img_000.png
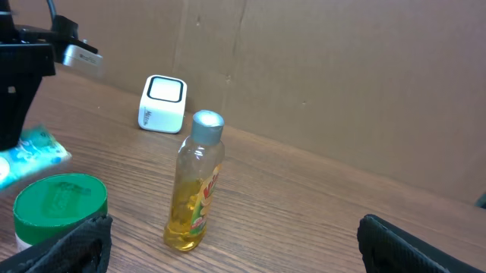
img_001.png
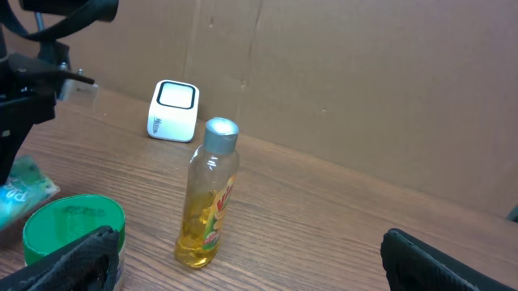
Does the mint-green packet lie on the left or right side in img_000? left
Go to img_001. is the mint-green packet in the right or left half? left
